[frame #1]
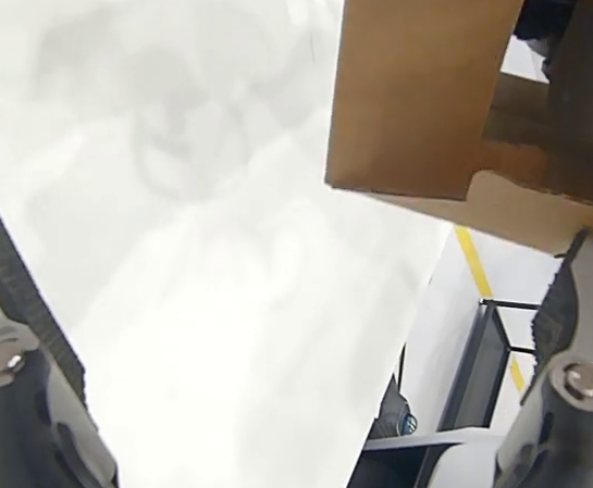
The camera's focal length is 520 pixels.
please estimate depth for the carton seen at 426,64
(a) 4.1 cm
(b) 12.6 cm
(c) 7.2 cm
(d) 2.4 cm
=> (b)
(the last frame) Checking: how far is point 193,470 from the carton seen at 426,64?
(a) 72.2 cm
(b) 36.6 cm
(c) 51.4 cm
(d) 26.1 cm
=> (d)
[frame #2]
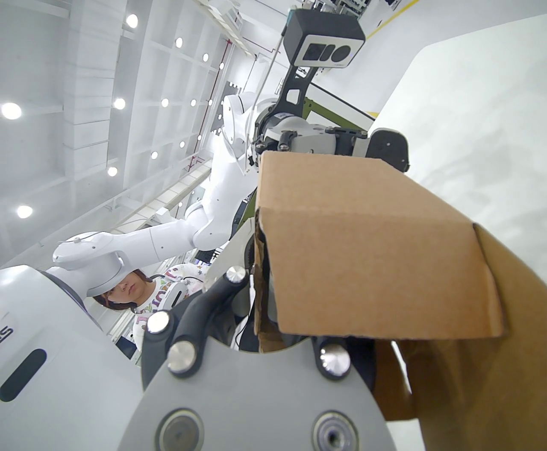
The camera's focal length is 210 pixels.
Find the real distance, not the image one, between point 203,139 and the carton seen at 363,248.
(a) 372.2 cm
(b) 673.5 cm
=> (b)
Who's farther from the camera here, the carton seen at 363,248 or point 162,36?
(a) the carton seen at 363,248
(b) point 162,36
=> (b)
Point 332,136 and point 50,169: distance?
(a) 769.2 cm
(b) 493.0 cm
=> (b)
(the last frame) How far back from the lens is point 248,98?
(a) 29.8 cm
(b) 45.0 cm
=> (a)
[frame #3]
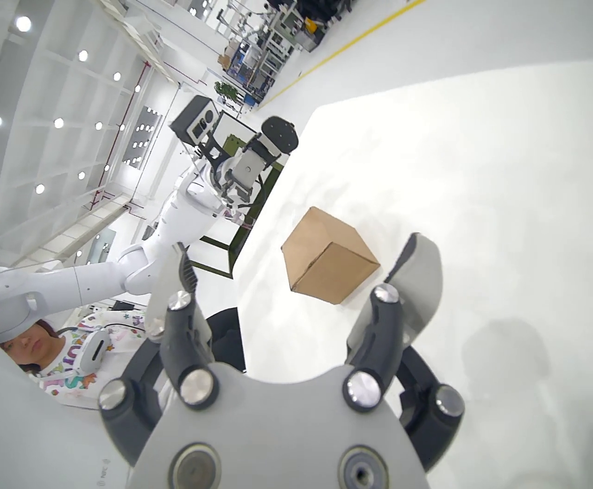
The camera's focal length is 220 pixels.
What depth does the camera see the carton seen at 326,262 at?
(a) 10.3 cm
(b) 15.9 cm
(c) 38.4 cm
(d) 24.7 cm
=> (d)
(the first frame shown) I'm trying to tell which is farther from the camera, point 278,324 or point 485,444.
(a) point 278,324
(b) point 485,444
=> (b)
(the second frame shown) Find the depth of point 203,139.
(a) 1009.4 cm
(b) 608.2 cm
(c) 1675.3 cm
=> (b)
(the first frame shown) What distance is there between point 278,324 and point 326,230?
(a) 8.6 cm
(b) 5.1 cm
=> (a)
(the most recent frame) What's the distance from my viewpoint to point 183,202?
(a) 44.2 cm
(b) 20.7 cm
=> (a)
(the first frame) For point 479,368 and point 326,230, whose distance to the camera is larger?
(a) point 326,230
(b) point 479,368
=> (b)
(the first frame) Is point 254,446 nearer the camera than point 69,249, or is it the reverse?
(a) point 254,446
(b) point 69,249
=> (b)
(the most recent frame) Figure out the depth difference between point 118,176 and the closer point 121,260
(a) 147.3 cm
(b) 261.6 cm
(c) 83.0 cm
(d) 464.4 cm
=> (d)
